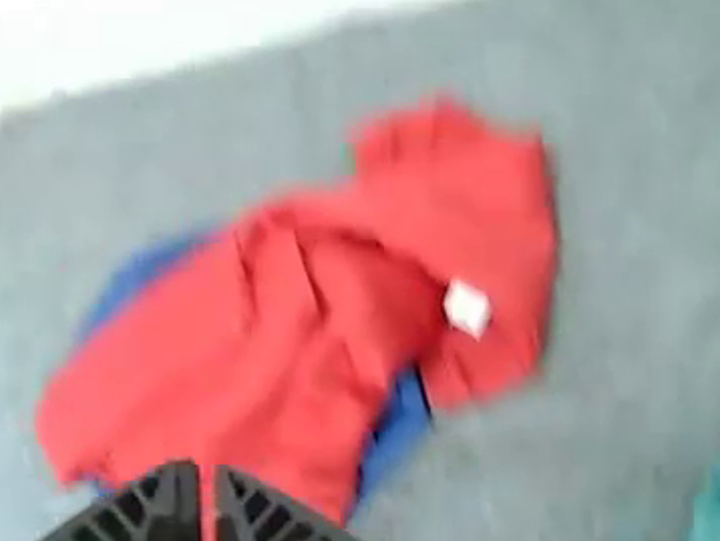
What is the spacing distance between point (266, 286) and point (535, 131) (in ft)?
0.41

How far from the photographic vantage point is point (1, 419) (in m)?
0.37

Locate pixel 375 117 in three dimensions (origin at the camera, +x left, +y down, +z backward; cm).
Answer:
(-0.6, -6.7, -41.2)

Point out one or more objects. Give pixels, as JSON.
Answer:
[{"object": "red shirt", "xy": [300, 314]}]

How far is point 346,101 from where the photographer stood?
42.5cm

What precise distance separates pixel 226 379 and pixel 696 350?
0.17 metres

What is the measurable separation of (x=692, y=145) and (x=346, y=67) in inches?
6.00

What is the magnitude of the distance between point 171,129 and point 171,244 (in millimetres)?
65

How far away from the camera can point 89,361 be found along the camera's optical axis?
361 mm

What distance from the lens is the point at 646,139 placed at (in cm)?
37.9

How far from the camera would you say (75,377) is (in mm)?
359

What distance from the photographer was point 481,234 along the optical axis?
35.7 cm

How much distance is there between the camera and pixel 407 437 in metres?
0.34

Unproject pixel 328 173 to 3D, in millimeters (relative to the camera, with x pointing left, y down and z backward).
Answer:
(14, -43, -411)

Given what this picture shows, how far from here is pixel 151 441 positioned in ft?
1.09
